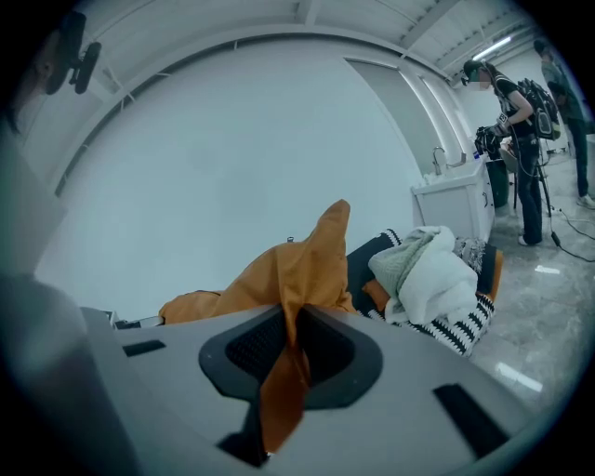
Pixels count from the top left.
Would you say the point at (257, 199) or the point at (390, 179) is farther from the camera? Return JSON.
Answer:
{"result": "point at (390, 179)"}
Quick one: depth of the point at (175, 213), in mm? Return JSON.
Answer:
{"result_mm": 653}
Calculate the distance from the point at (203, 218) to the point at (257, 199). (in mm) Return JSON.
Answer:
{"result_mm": 326}
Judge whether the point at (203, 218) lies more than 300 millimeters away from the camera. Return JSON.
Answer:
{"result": true}
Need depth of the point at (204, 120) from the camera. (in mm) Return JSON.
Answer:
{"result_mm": 650}
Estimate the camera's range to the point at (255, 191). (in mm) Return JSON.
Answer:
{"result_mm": 734}
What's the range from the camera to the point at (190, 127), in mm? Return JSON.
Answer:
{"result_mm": 637}
